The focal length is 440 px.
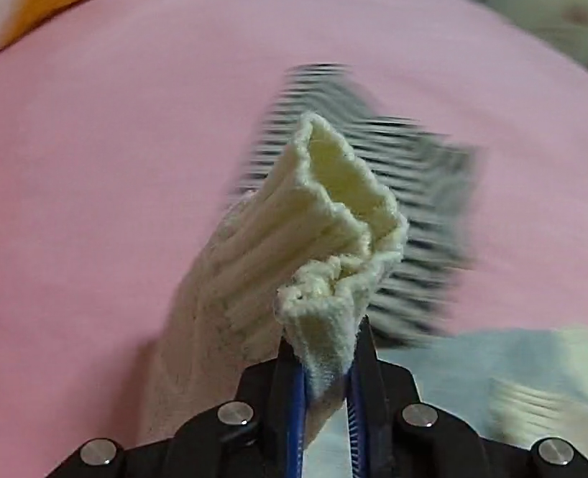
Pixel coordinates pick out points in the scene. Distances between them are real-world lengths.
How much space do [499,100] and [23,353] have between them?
2.762 feet

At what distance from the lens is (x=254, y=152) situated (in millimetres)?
422

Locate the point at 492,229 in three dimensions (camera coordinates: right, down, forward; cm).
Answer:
(24.3, -1.0, 50.3)

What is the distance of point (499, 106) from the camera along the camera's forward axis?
0.742m

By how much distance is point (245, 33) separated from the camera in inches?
24.56

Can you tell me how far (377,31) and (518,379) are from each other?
2.271ft

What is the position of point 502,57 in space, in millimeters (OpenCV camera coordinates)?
(517, -451, 947)

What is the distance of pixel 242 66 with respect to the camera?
0.561 m

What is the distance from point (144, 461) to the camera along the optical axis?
68 millimetres

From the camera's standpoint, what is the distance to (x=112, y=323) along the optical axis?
305mm

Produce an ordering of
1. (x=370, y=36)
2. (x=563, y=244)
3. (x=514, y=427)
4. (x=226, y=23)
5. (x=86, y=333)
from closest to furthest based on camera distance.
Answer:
(x=86, y=333), (x=514, y=427), (x=563, y=244), (x=226, y=23), (x=370, y=36)

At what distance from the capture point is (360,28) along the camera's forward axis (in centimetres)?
77.0

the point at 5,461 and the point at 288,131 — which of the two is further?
the point at 288,131

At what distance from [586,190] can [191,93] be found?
65.9 cm

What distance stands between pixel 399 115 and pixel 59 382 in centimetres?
53.9

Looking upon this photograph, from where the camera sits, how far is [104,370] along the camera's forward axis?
0.281 m

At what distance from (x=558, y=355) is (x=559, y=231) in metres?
0.230

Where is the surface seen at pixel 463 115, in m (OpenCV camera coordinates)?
(0.277, -0.202, 0.667)

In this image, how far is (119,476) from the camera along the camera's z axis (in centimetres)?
6.2

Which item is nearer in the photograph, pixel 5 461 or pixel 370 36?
pixel 5 461

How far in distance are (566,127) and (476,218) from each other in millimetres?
511

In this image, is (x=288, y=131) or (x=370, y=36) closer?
(x=288, y=131)

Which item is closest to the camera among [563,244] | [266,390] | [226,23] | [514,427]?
[266,390]
